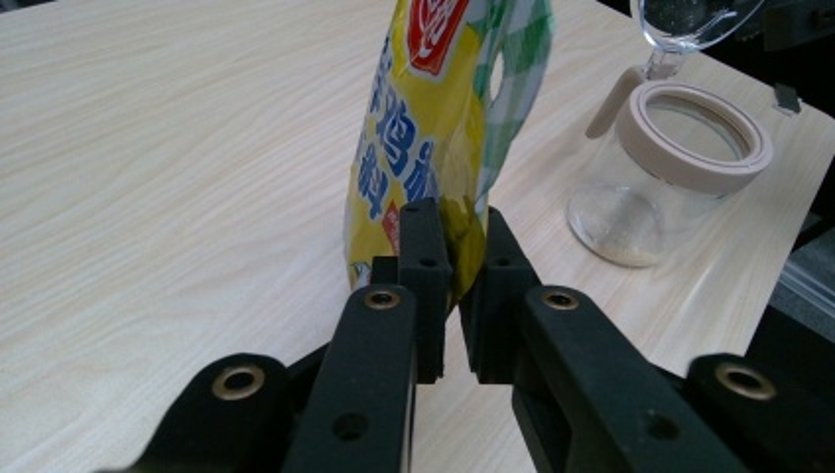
How wide does the hand have to open to take the jar at (x=686, y=150)? Use cm. No need to be exact. Say it as you would aloud. Eight centimetres.
I'd like the distance from the camera to the jar at (x=686, y=150). Use cm. No need to be exact. Say it as you would aloud. Twenty-two centimetres.
